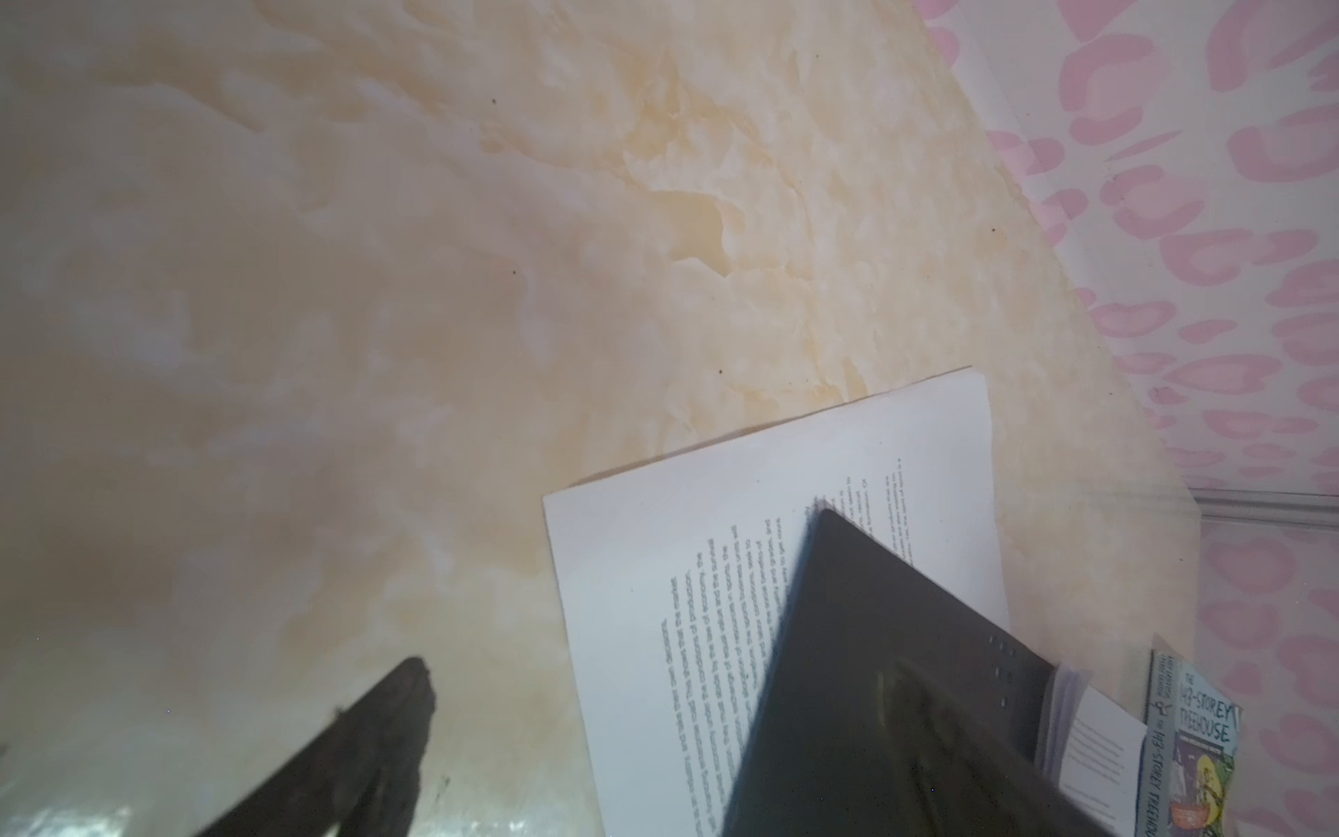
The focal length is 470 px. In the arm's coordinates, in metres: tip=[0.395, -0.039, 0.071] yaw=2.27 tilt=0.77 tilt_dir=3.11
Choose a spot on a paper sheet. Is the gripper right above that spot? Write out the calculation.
Paper sheet: at (676, 542)
Where the gripper would land: (538, 607)
Error right in the picture ≈ 0.052 m
Error up in the picture ≈ 0.014 m
Picture right, in the arm's axes = (cos(yaw), sin(yaw)) = (cos(2.27), sin(2.27)) = (-0.644, 0.765)
Picture up, in the arm's axes = (-sin(yaw), cos(yaw)) = (-0.765, -0.644)
Move = error right × picture right + error up × picture up = 0.052 × (-0.644, 0.765) + 0.014 × (-0.765, -0.644) = (-0.044, 0.031) m
Goal = tip + move = (0.395, -0.039) + (-0.044, 0.031) = (0.351, -0.008) m
Length of the move = √((-0.044)² + 0.031²) = 0.054 m
Lined up (within 0.02 m)? 0.054 ≥ 0.02, so no
